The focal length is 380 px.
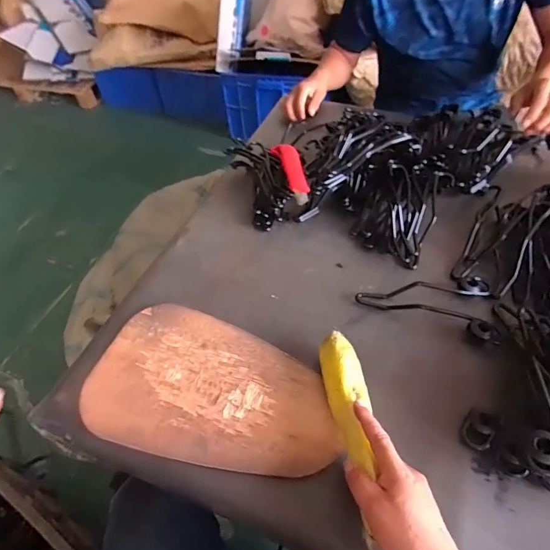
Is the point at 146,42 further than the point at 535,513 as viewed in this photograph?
Yes

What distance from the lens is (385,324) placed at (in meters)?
0.578

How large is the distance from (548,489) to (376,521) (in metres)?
0.231

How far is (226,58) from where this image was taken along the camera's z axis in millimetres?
1909

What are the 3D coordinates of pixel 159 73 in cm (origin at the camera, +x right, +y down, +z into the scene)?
(-69.8, -120.8, 227.9)

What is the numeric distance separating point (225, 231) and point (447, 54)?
2.365 ft

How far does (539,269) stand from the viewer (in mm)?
590

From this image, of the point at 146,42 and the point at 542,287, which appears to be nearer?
the point at 542,287

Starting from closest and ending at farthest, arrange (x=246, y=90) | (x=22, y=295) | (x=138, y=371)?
(x=138, y=371) → (x=22, y=295) → (x=246, y=90)

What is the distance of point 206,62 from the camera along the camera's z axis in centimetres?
206.7

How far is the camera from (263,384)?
1.700 feet

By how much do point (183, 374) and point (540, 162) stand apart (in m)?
0.814

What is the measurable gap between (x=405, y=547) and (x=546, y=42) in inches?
40.58

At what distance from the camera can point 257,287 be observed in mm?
642

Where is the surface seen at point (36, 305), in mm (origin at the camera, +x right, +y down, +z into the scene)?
(-1109, 143, 1725)

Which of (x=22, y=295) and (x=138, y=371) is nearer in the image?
(x=138, y=371)

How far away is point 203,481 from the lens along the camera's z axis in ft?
1.552

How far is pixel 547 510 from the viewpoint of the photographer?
0.425m

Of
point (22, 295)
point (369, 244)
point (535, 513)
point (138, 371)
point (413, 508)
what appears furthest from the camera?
point (22, 295)

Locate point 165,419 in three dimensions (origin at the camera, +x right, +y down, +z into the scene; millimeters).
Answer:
(-144, 189, 491)

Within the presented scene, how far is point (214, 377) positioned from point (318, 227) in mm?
342

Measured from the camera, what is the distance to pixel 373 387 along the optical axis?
0.528 meters

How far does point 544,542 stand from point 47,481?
1.061 metres
